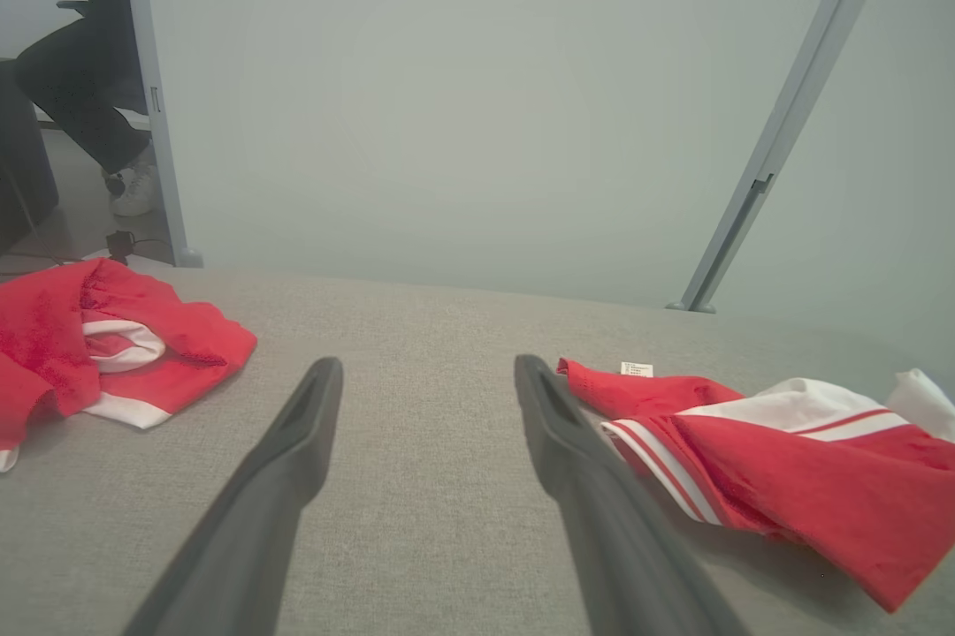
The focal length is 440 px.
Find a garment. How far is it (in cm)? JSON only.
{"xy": [79, 338], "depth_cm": 28.2}
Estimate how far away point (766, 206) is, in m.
0.777
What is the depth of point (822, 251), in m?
0.832
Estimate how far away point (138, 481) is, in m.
0.246
